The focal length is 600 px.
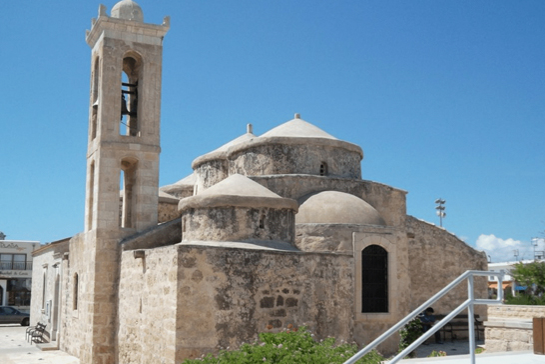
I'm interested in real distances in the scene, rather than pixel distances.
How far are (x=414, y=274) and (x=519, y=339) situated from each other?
24.2ft

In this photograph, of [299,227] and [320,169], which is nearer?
[299,227]

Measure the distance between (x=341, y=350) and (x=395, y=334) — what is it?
671cm

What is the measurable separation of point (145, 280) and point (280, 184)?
3.96 meters

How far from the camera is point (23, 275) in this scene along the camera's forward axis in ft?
127

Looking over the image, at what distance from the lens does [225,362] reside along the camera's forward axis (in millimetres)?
5936

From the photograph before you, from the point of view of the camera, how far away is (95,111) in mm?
14247

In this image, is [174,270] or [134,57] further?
[134,57]

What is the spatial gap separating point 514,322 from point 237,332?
4.20m

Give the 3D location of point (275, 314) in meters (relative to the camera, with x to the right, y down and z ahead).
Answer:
(0.06, 2.22, 10.12)

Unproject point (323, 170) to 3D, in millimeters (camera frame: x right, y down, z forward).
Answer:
(1241, -277, 14556)

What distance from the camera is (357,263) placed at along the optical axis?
12.3 m

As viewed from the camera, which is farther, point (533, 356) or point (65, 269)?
point (65, 269)

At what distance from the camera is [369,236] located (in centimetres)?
1241

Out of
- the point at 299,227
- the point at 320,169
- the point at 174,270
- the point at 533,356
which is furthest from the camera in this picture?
the point at 320,169

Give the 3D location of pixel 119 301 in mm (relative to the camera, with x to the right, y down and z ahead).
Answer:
(-3176, 2473, 12492)

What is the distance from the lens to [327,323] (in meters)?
10.7

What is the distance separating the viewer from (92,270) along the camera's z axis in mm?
12738

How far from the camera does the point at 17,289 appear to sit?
38125mm

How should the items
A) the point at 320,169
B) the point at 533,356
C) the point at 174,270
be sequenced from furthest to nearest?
the point at 320,169 > the point at 174,270 > the point at 533,356

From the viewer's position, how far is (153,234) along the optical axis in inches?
499

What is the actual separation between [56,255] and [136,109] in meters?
7.27

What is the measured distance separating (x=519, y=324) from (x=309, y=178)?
6398 millimetres
